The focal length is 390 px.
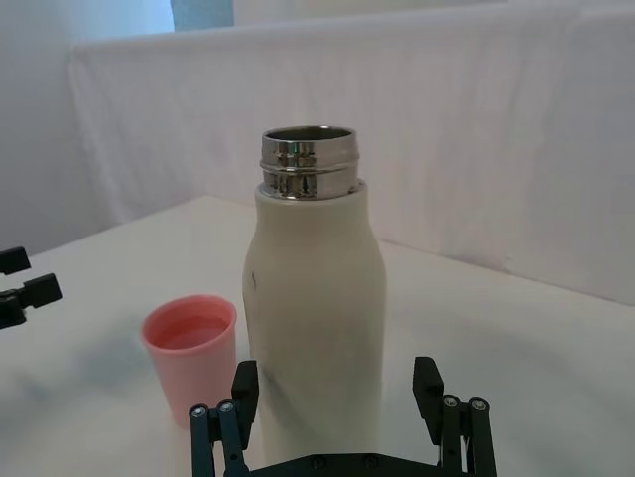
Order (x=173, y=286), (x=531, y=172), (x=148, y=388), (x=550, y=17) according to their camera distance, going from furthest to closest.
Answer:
(x=173, y=286) → (x=531, y=172) → (x=550, y=17) → (x=148, y=388)

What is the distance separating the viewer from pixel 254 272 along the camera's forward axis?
168 millimetres

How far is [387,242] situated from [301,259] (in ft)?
1.43

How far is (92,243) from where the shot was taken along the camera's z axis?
0.61 meters

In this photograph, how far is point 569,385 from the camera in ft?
1.06

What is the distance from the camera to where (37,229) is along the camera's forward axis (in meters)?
0.90

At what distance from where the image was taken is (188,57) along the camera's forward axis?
647 millimetres

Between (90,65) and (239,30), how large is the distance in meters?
0.45

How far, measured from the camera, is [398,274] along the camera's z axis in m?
0.50

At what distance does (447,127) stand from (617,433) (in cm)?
33.2

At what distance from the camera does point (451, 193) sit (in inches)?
19.20

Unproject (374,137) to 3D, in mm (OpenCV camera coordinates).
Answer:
(71, -142, 517)

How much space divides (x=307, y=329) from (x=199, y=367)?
14.1cm

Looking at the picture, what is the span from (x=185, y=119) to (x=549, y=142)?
1.934 ft

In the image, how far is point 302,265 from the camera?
0.15 meters

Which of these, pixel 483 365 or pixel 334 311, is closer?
pixel 334 311

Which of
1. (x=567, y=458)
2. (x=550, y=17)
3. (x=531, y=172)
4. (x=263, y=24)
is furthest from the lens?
(x=263, y=24)

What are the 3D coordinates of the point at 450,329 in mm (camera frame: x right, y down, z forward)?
(132, 86, 396)

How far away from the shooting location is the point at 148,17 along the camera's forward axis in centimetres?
95.8

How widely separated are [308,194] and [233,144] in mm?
566

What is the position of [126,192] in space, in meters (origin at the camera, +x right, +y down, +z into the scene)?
(-0.471, -0.127, 0.944)

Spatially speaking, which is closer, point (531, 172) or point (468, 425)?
point (468, 425)

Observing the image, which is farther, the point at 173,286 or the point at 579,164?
the point at 173,286
